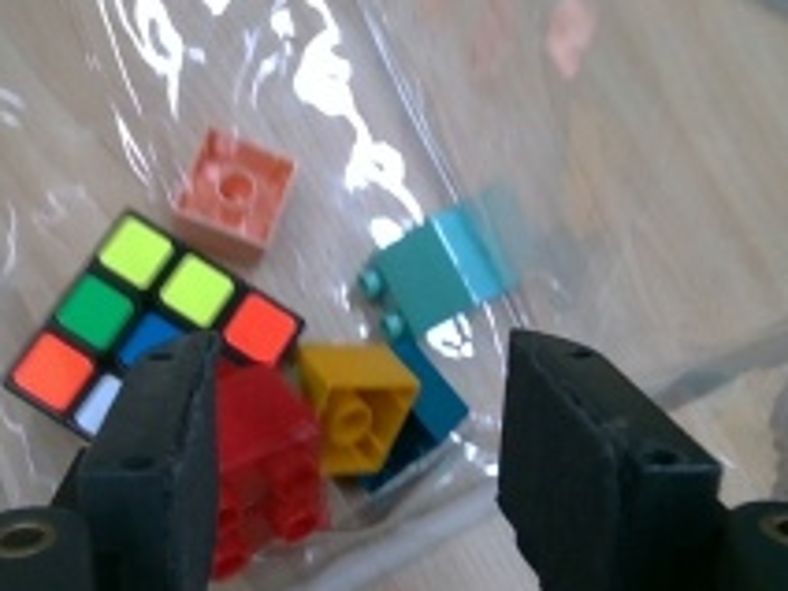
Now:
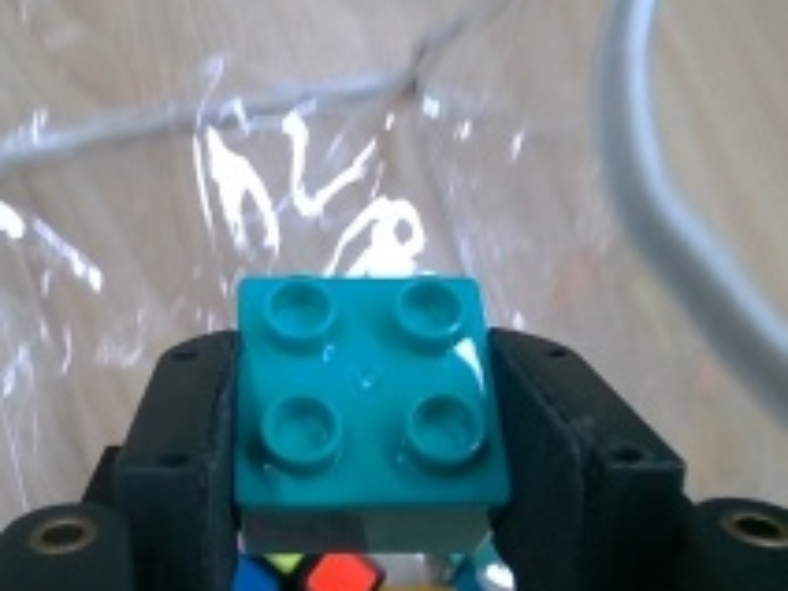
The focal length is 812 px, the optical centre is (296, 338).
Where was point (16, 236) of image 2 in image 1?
out of view
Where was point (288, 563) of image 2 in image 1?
[205, 321]
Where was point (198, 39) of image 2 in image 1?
out of view
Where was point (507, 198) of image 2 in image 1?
out of view
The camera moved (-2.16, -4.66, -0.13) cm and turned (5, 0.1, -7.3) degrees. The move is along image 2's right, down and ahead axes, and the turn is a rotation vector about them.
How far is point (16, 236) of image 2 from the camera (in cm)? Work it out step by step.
Match in image 1: out of view, so can't triangulate
Depth ≈ 27.3 cm
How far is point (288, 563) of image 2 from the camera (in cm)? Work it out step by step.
Match in image 1: (205, 321)
Lens distortion: small
Corrected for the turn = (205, 321) rotated by (-5, -0.1, 7.3) degrees = (202, 380)
Disparity in y = 380 - 563 = -183 px
Pixels from centre = 380 - 338 = 42 px
Depth = (focal length * move down - pixels from centre * move ahead) / disparity = (812 * (-4.66) - 42 * (-0.13)) / (-183) = (-3783.92 - (-5.46)) / (-183) = -3778.46 / (-183) = 20.6 cm
